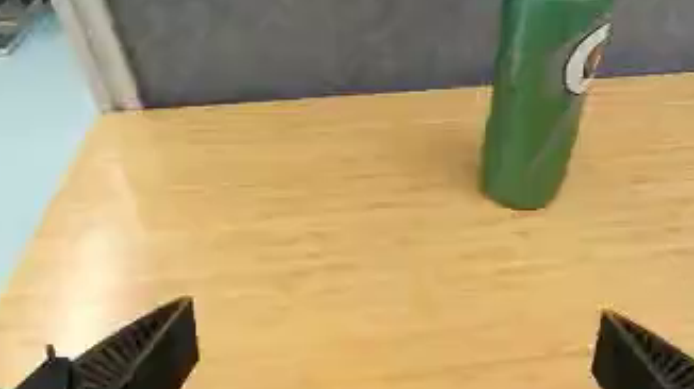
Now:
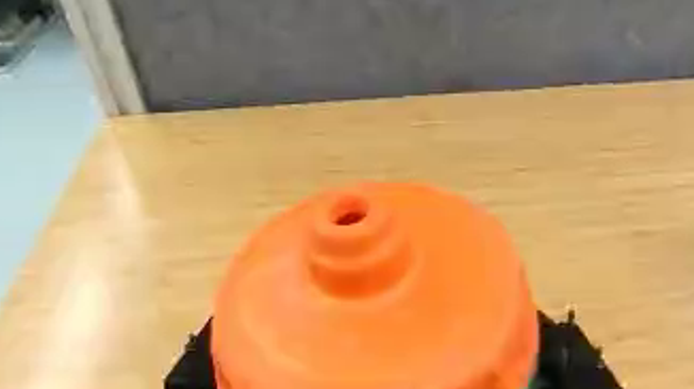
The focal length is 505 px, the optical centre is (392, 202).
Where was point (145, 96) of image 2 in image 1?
[141, 90]
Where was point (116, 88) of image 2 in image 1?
[109, 81]
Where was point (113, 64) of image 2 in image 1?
[105, 56]
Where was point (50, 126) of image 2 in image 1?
[51, 111]
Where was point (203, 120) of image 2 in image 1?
[203, 116]
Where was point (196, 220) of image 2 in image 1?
[196, 232]
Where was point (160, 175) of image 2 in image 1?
[156, 180]
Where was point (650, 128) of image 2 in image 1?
[691, 126]
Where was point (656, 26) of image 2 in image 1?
out of view
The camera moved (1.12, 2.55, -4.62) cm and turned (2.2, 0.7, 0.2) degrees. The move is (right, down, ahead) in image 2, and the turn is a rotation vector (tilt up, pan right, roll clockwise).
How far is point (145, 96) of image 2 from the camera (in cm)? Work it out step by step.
Match in image 1: (141, 90)
Lens distortion: small
Corrected for the turn = (141, 90) rotated by (-2.2, -0.7, -0.2) degrees = (135, 110)
Disparity in y = 110 - 96 = 14 px
Pixels from centre = 110 - 202 = -92 px
Depth = (focal length * move down - pixels from centre * move ahead) / disparity = (505 * 2.55 - (-92) * (-4.62)) / 14 = (1287.75 - 425.04) / 14 = 862.71 / 14 = 61.6 cm
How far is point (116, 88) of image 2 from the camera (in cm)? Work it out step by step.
Match in image 1: (109, 81)
Lens distortion: small
Corrected for the turn = (109, 81) rotated by (-2.2, -0.7, -0.2) degrees = (103, 102)
Disparity in y = 102 - 88 = 14 px
Pixels from centre = 102 - 202 = -100 px
Depth = (focal length * move down - pixels from centre * move ahead) / disparity = (505 * 2.55 - (-100) * (-4.62)) / 14 = (1287.75 - 462) / 14 = 825.75 / 14 = 59.0 cm
